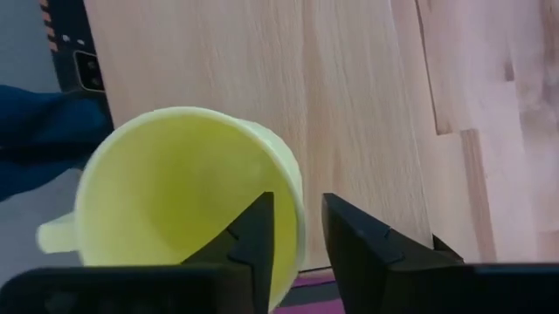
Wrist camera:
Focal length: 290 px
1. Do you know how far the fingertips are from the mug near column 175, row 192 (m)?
approximately 0.073 m
